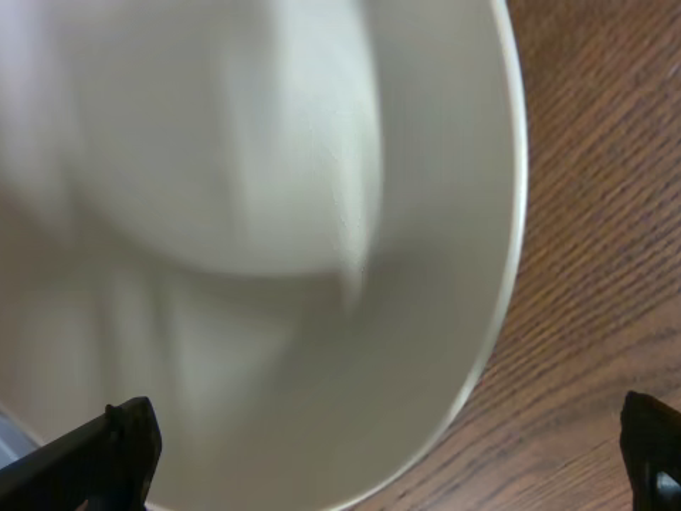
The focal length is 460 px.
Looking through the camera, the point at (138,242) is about 7.2 inches away.
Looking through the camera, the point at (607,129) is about 4.3 inches away.
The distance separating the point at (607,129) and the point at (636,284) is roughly 1.6 inches.
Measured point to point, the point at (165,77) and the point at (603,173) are 5.5 inches apart.
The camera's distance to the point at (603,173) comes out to 4.4 inches.
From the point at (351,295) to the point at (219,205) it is 2.2 inches.
